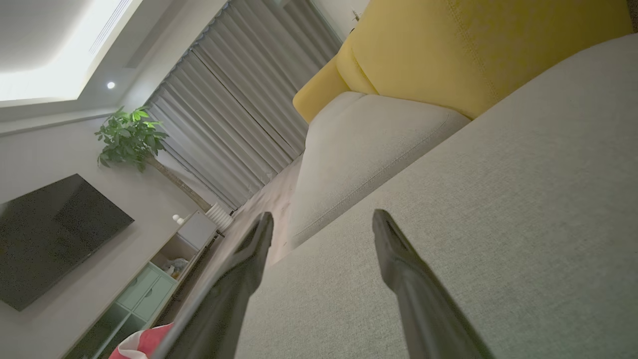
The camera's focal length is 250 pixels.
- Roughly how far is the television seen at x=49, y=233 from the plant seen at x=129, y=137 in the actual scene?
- about 1.40 m
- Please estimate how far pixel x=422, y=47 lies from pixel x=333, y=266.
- about 0.56 m
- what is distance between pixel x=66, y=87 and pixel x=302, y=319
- about 3.77 m
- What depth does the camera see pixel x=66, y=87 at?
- about 2.53 m
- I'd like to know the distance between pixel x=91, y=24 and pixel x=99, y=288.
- about 2.55 m
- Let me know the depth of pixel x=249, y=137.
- about 3.75 m
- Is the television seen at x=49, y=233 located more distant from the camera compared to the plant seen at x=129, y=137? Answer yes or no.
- no
